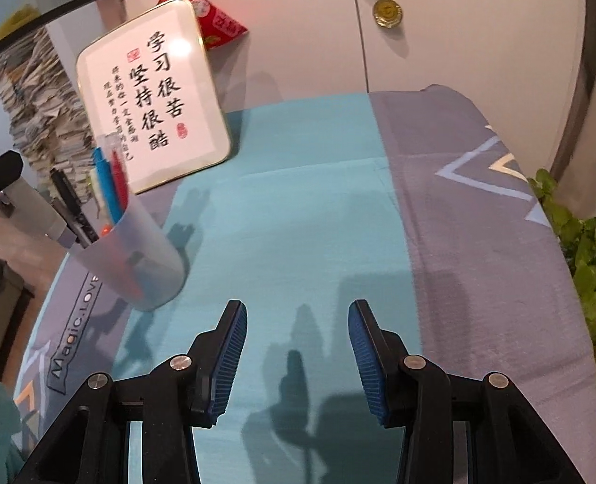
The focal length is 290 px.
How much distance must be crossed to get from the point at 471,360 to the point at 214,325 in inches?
7.59

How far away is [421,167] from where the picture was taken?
0.914 ft

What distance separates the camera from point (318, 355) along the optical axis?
0.189 m

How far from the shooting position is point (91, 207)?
0.206 meters

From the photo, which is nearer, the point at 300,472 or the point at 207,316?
the point at 300,472

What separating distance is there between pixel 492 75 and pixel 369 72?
0.928ft

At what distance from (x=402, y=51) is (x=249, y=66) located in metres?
0.334

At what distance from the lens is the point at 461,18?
0.374m

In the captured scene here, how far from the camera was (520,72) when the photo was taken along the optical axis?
0.414m

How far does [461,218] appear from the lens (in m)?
0.231

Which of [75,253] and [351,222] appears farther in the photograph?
[351,222]

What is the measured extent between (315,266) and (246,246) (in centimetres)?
6.9

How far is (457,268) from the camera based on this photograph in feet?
0.668

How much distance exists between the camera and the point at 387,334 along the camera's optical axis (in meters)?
0.092

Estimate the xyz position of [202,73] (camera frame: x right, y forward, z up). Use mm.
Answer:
(-119, 304, 207)

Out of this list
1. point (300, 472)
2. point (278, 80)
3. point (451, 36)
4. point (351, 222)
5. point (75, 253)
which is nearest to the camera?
point (300, 472)

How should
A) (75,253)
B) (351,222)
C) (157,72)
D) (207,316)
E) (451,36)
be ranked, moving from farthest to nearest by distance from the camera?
(451,36) > (157,72) > (351,222) > (207,316) > (75,253)

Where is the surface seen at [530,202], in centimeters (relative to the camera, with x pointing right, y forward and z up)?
(23.1, 22.0, 3.7)

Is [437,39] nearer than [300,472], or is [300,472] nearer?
[300,472]

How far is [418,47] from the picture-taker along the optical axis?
0.455m

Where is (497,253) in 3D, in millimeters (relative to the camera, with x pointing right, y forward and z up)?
(166, 201, -11)

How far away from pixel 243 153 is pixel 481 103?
545 mm

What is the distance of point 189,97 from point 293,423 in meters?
0.361
